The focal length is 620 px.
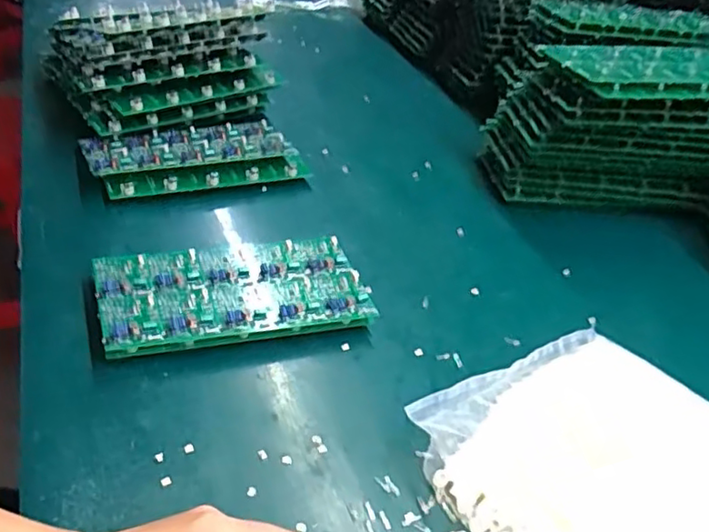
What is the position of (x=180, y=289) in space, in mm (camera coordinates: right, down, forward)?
(-147, 20, 508)

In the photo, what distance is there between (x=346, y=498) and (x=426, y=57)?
783 mm

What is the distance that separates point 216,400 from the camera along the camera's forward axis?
1.497ft

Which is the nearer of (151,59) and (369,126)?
(151,59)

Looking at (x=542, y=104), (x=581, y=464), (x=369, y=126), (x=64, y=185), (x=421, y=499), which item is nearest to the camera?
(x=421, y=499)

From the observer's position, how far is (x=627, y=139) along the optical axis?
2.386 feet

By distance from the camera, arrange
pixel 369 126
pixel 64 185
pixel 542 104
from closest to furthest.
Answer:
pixel 64 185
pixel 542 104
pixel 369 126

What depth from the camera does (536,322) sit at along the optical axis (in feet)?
2.033

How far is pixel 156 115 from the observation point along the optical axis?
2.278 feet

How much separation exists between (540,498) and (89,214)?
472mm

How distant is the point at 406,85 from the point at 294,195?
39.5 centimetres

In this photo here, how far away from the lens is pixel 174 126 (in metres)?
0.724

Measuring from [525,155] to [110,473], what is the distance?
54.5cm

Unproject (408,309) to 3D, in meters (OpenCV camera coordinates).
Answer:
(0.045, 0.041, 0.592)

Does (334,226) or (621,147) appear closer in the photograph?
(334,226)

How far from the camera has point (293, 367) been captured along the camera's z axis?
50.5 cm

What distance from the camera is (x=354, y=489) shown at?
1.401 feet

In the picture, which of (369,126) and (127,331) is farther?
(369,126)

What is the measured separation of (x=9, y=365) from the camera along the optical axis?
1271mm

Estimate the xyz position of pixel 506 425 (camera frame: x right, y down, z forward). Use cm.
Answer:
(10.7, 11.8, 48.5)

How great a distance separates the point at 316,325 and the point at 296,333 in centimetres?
1.8

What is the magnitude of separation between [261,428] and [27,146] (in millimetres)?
517

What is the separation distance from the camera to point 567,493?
18.25 inches
